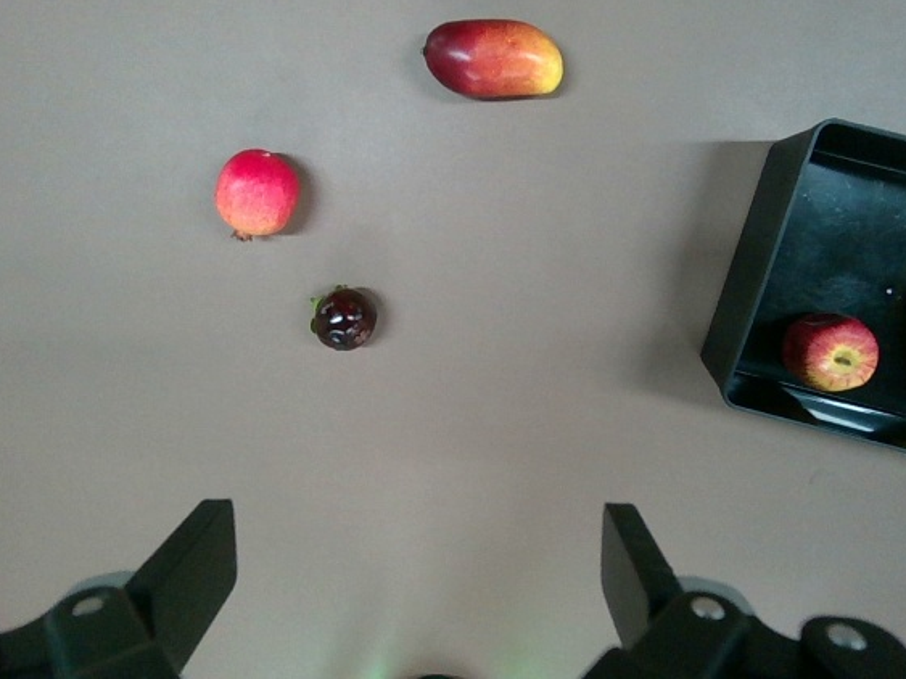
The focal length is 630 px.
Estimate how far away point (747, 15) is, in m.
0.55
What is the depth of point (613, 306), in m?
0.62
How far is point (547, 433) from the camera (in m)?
0.65
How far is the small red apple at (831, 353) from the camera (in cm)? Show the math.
True size ≈ 6.9 cm
Opposite edges: (831, 314), (831, 391)
Size in pixels = 391 - 314 = 77 px
Depth = focal length · true size / size in pixels = 630 · 6.9 / 77 = 56.5 cm
